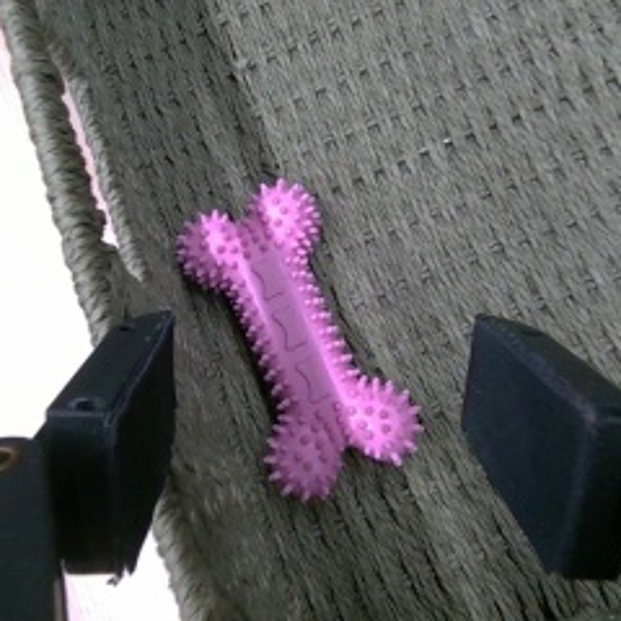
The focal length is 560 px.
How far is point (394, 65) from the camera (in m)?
0.251
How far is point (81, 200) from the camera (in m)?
0.130
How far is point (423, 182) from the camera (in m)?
0.238
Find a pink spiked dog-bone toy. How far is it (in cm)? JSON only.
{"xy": [345, 410], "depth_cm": 19.8}
